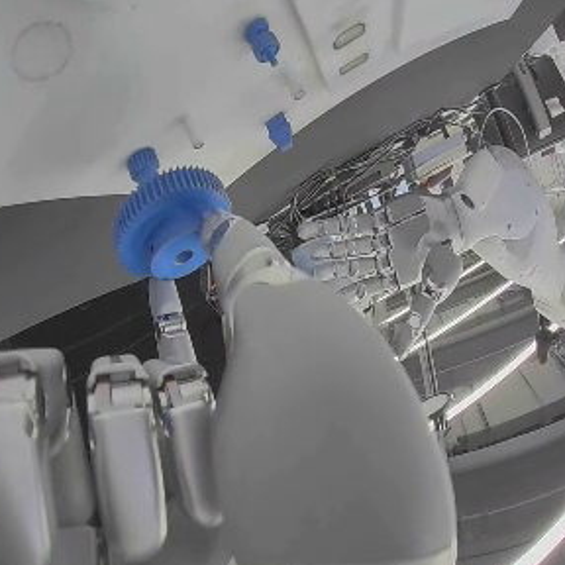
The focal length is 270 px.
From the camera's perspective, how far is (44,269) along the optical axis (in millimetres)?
191

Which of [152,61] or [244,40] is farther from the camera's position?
[244,40]

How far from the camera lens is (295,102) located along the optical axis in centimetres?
21.9

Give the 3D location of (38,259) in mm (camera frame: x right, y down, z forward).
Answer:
(-214, -24, 171)

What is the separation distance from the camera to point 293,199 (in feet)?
1.969

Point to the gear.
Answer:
[171, 224]

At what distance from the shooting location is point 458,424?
315.7 centimetres

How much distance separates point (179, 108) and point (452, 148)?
0.893 metres

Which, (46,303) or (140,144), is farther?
(46,303)

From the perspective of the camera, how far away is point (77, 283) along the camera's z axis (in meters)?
0.284

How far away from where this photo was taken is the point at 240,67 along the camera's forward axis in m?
0.143

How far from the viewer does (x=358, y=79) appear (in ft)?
0.708

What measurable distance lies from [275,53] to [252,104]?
6.9 centimetres

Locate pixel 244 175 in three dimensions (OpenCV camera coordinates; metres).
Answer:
(-0.047, -0.111, 0.330)

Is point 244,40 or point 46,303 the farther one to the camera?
point 46,303

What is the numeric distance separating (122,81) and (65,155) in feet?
0.157

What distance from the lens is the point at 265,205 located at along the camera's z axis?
56.0 cm

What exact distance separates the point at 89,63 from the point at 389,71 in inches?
10.15
